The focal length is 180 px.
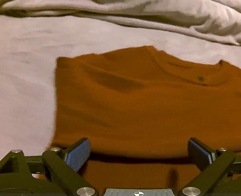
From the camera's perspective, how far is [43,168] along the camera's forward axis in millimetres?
89

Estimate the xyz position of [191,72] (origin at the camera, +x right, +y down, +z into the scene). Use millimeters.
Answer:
(130, -46, 309)

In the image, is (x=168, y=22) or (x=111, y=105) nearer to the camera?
(x=111, y=105)

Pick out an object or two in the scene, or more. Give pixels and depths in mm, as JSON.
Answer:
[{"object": "rust-orange shirt", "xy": [161, 105], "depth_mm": 235}, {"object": "mauve bed sheet", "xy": [1, 72], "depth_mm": 257}]

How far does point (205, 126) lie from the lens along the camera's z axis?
215mm

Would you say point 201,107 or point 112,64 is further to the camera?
point 112,64

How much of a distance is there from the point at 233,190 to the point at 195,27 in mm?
505

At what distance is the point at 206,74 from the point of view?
312 mm

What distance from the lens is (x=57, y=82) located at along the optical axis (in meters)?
0.243

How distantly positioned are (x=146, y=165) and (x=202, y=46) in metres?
0.374

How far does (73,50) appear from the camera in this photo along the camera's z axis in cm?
32.6

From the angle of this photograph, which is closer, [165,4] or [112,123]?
[112,123]

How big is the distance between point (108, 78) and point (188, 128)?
0.439 ft

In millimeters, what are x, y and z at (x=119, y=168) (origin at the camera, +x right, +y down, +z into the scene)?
(-2, 68, 165)

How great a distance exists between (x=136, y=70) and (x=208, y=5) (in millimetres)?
371

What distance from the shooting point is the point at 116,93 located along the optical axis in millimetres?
246

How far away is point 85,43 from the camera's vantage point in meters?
0.349

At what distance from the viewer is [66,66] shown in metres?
0.265
